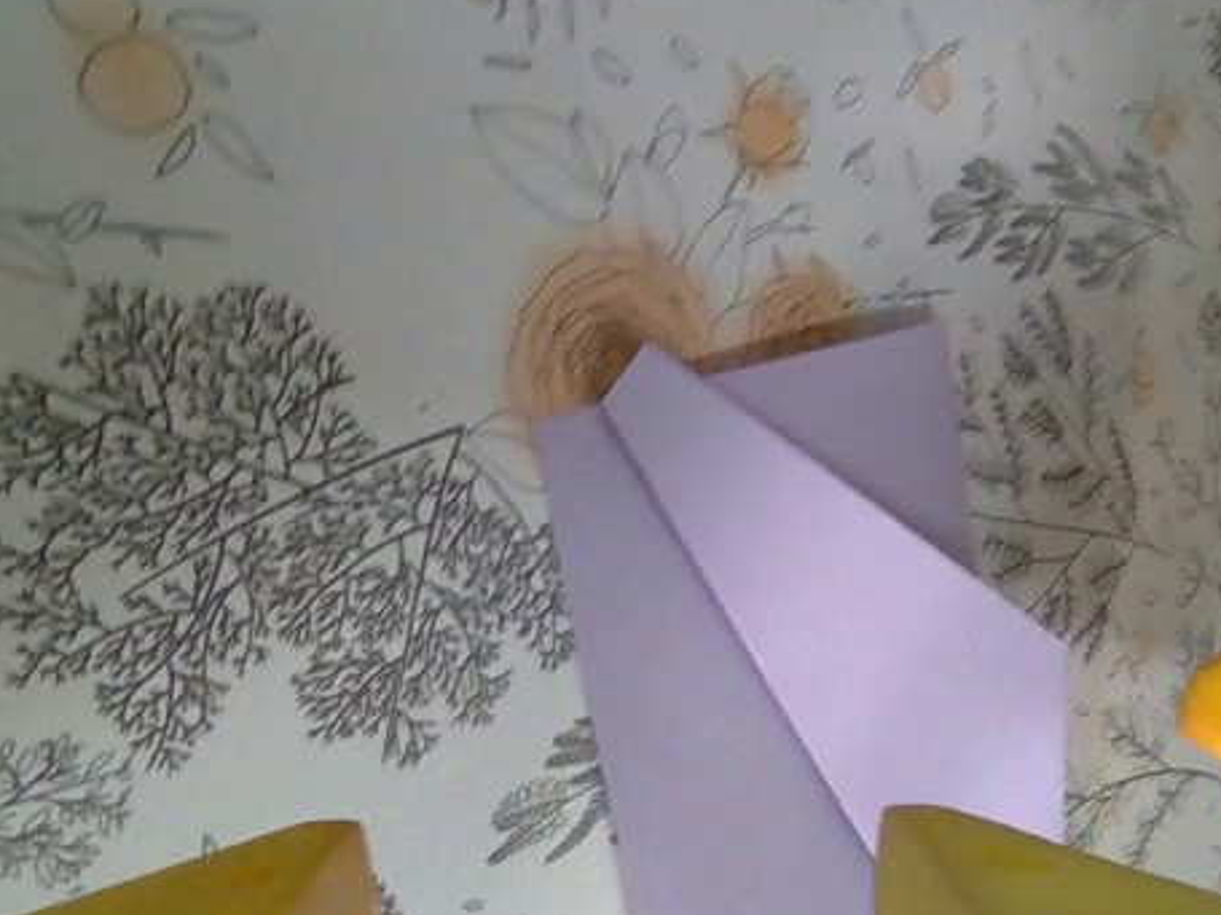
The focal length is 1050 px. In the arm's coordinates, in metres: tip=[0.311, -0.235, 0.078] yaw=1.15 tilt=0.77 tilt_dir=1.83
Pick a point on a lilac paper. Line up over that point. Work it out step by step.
Lilac paper: at (741, 854)
Spot straight below the gripper: (354, 738)
Offset right in the picture ~ 0.072 m
Offset up in the picture ~ -0.032 m
Picture right, in the arm's axes = (cos(yaw), sin(yaw)) = (cos(1.15), sin(1.15)) = (0.408, 0.913)
Picture up, in the arm's axes = (-sin(yaw), cos(yaw)) = (-0.913, 0.408)
Move = offset right * picture right + offset up * picture up = 0.072 * (0.408, 0.913) + (-0.032) * (-0.913, 0.408) = (0.059, 0.053) m
Goal = tip + move = (0.311, -0.235) + (0.059, 0.053) = (0.370, -0.182) m
Length of the move = sqrt(0.059**2 + 0.053**2) = 0.079 m
Lined up before the move (within 0.02 m)? 0.079 >= 0.02, so no
